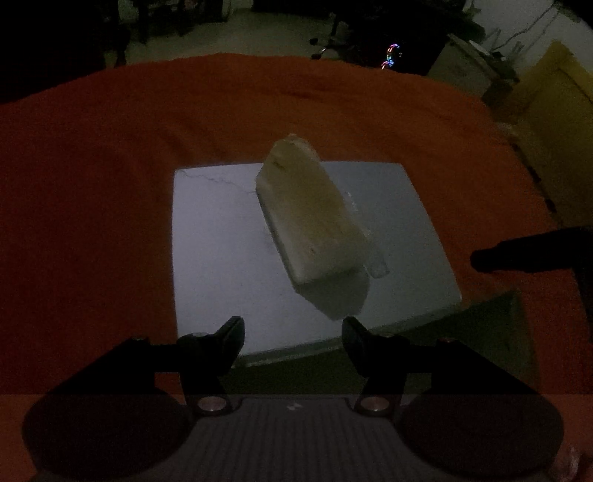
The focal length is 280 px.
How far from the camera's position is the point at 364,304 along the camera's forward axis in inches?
11.39

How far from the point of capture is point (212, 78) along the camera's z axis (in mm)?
466

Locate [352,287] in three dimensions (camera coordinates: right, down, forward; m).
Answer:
(0.057, 0.041, 0.296)

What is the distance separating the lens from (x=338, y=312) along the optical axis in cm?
28.0

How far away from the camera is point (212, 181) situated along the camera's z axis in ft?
1.060

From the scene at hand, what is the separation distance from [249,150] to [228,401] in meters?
0.400

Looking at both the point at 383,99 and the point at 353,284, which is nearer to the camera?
the point at 353,284

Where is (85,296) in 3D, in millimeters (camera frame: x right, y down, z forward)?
(-259, 55, 254)

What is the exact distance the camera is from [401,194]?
380 mm

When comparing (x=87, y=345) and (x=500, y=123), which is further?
(x=500, y=123)

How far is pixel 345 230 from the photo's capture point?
244mm

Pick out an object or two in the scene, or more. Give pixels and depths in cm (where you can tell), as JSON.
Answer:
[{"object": "white box", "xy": [407, 247], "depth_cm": 33.9}, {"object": "tissue packet", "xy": [310, 219], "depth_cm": 26.4}, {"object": "clear tube", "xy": [371, 245]}, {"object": "orange cloth", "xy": [93, 204], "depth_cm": 30.3}]

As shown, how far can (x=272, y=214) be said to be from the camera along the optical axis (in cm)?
29.9

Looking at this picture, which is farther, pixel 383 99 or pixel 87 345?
pixel 383 99

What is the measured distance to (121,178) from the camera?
0.330 meters

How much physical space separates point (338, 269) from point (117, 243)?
10.61 inches

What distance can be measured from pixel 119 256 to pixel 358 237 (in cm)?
27.7

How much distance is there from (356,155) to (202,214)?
289 mm
